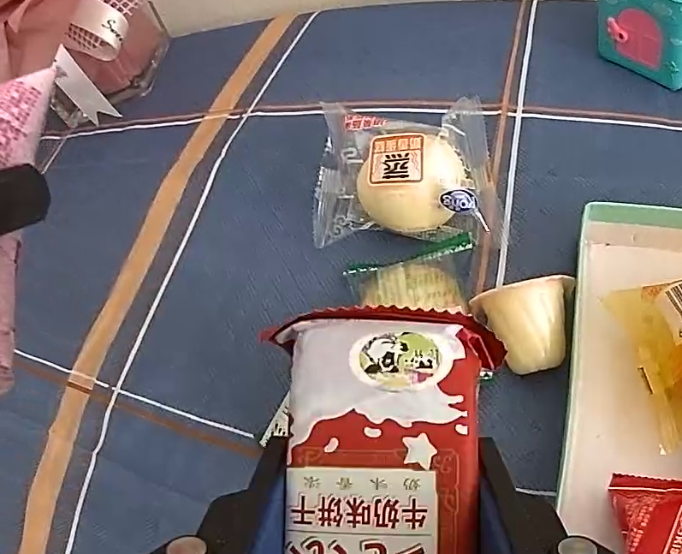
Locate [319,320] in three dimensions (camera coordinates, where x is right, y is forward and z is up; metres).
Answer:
(-0.005, 0.112, -0.009)

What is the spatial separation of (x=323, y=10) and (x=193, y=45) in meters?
0.140

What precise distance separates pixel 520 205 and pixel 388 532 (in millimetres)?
219

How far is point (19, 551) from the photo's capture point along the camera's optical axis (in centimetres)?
24.7

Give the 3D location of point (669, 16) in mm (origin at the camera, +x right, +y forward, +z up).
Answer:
(196, 247, 164)

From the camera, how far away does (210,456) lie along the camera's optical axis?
0.821ft

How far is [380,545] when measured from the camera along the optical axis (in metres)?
0.091

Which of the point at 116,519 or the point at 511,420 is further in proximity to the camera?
the point at 116,519

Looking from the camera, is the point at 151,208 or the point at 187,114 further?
the point at 187,114

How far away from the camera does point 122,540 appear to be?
23.6 centimetres

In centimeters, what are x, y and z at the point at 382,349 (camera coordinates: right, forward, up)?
(0.9, 10.7, -1.5)

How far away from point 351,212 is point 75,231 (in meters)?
0.241

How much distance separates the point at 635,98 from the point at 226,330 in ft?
0.967

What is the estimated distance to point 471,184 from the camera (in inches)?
9.95

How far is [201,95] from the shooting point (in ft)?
1.405

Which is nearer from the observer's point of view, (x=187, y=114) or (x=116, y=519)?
(x=116, y=519)

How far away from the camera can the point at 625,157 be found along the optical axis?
267 millimetres

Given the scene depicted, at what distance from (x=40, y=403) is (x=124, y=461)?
0.091 m

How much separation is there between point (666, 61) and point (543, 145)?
4.45 inches

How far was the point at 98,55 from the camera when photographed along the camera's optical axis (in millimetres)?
363

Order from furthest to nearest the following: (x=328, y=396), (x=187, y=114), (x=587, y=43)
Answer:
1. (x=187, y=114)
2. (x=587, y=43)
3. (x=328, y=396)

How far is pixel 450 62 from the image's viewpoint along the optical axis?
35.5 cm

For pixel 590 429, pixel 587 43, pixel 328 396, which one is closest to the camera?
pixel 328 396
